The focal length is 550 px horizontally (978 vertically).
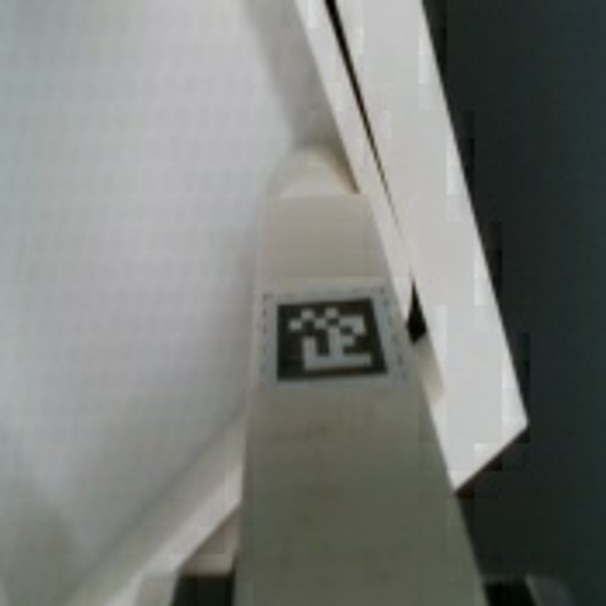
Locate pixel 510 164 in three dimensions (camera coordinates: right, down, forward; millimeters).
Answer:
(73, -27, 191)

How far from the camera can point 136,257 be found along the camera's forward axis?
19.4 centimetres

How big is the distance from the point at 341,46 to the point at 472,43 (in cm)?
5.1

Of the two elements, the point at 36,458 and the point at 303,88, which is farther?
the point at 36,458

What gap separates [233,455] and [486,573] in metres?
0.110

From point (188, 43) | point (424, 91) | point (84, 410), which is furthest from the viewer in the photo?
point (84, 410)

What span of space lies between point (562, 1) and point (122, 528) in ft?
0.628

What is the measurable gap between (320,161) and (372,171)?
0.081 feet

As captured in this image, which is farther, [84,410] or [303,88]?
[84,410]

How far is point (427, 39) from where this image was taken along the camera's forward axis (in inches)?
6.09

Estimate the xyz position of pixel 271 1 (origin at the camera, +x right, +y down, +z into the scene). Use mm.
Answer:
(-10, -54, 178)

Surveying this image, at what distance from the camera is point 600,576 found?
225mm

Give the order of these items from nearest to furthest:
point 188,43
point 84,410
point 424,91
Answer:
point 424,91 → point 188,43 → point 84,410

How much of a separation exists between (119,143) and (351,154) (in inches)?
3.14

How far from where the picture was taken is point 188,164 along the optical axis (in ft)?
0.616

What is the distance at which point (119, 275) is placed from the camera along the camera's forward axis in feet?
0.642

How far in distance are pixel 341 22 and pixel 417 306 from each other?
66mm

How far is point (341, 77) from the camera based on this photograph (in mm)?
159

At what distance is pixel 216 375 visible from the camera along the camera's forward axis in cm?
20.3

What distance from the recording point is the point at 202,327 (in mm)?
199

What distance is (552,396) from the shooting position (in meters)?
0.209

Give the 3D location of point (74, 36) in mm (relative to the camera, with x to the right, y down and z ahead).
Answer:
(-74, -48, 180)
